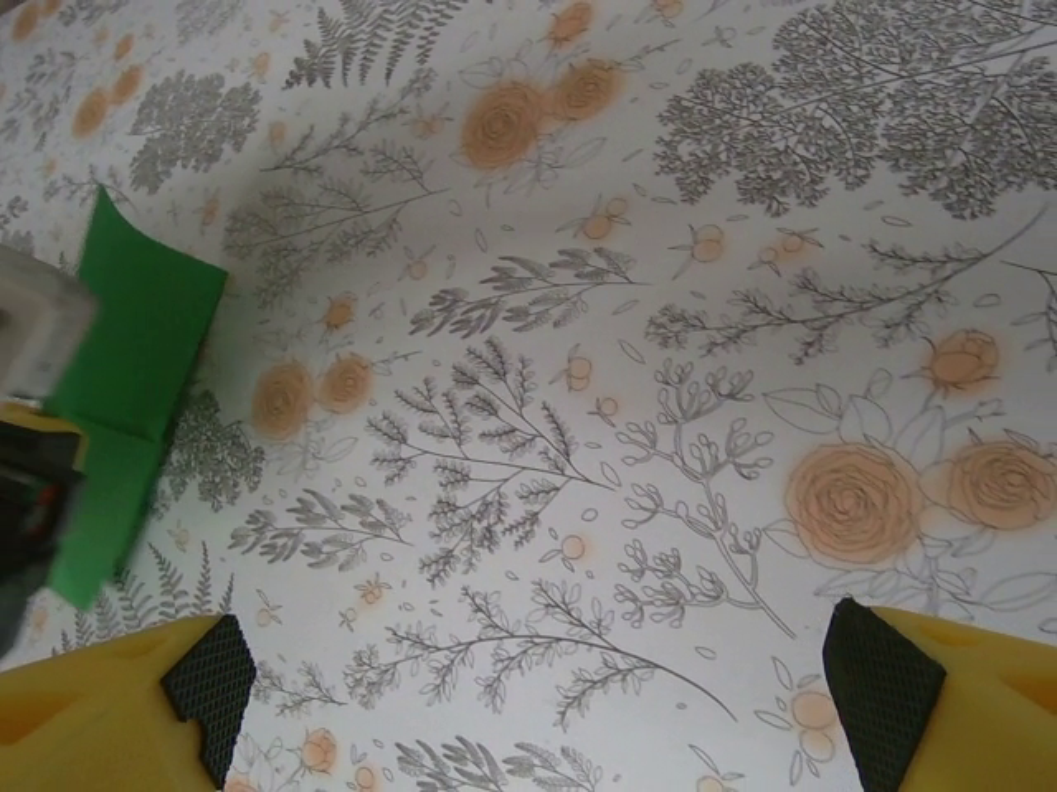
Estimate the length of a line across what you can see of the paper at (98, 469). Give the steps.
Real size ≈ 20.4 cm
Opposite edges: (64, 598), (159, 244)
Apparent size = √((159 - 64)² + (598 - 244)²) = 367 px
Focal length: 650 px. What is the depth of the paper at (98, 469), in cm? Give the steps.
Distance from the camera = focal length · real size / apparent size = 650 · 20.4 / 367 = 36.1 cm
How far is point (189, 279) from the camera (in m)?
0.361
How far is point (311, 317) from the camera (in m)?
0.329
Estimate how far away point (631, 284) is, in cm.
25.5
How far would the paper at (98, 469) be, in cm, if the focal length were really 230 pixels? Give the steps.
Distance from the camera = focal length · real size / apparent size = 230 · 20.4 / 367 = 12.8 cm
